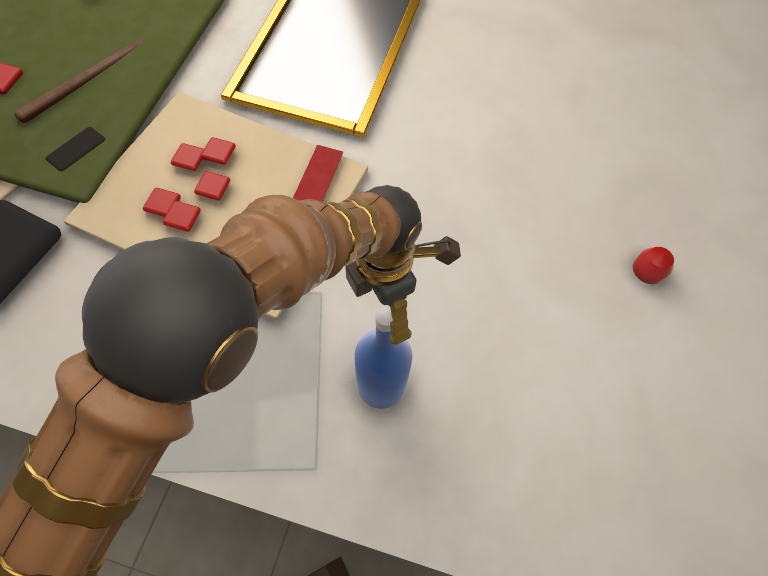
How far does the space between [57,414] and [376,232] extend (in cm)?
27.5

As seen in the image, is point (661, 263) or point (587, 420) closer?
point (587, 420)

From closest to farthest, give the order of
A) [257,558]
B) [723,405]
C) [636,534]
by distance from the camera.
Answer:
1. [636,534]
2. [723,405]
3. [257,558]

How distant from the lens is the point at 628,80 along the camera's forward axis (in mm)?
1541

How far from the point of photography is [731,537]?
1024 millimetres

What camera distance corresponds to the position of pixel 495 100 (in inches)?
58.53

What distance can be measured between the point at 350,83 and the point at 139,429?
1.366m

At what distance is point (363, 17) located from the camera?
5.270 ft

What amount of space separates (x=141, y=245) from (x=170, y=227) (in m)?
1.024

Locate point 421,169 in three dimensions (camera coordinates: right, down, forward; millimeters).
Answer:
(95, -301, 1373)

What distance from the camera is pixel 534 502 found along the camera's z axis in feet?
3.402

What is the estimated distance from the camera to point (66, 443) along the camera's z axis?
28.5 centimetres

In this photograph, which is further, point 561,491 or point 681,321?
point 681,321

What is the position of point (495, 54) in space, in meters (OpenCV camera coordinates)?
(0.323, -0.676, 1.565)

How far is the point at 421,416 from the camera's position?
110.0cm

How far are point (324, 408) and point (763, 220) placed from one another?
46.07 inches

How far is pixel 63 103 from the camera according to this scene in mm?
1378

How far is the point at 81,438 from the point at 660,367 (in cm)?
116.7

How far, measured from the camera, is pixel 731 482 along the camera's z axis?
106.8 cm

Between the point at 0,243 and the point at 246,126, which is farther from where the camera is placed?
the point at 246,126

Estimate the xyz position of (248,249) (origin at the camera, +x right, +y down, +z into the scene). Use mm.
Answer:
(-83, -24, 331)

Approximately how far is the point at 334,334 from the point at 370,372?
25.4 cm

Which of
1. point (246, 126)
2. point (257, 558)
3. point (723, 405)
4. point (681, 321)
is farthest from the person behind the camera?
point (257, 558)
